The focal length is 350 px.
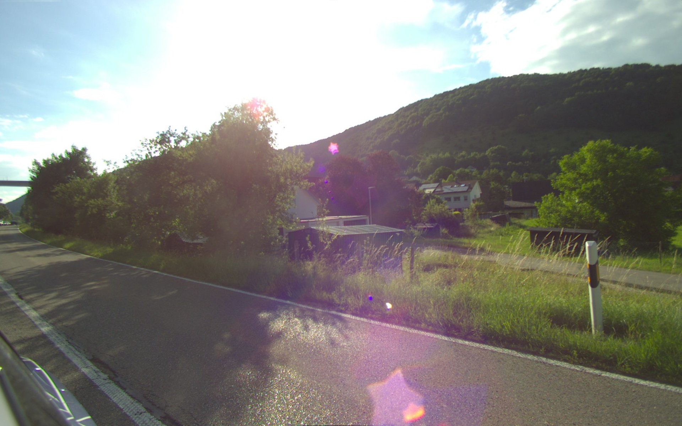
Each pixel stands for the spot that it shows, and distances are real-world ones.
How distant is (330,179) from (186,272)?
33.4 meters

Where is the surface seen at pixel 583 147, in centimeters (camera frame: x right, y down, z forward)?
(2068, -525, 2953)

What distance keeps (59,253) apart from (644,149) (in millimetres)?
40370

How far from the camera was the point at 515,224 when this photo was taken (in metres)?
54.1

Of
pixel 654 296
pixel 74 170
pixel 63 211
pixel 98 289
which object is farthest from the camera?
pixel 74 170

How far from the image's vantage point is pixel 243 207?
1079 cm

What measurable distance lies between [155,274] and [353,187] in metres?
32.6

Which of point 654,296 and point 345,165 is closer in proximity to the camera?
point 654,296

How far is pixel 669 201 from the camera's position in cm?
2778

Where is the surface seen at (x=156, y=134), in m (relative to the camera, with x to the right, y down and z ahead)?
(-8.76, -3.67, 17.37)

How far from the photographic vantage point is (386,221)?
1502 inches

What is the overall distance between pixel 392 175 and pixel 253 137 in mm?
30171

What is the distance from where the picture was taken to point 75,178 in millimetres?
37033

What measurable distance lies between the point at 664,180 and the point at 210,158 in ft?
113

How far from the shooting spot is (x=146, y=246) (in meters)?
16.8

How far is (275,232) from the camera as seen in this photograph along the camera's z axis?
12566mm

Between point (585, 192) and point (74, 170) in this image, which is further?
point (74, 170)

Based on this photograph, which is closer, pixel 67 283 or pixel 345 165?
pixel 67 283

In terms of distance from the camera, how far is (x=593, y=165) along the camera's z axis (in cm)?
2869

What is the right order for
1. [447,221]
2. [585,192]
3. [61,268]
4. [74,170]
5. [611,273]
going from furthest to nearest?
1. [447,221]
2. [74,170]
3. [585,192]
4. [611,273]
5. [61,268]

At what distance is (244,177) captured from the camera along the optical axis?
1096 centimetres

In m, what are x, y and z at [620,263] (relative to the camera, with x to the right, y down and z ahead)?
(12.54, 2.23, 15.61)

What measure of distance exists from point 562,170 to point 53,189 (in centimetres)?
4813
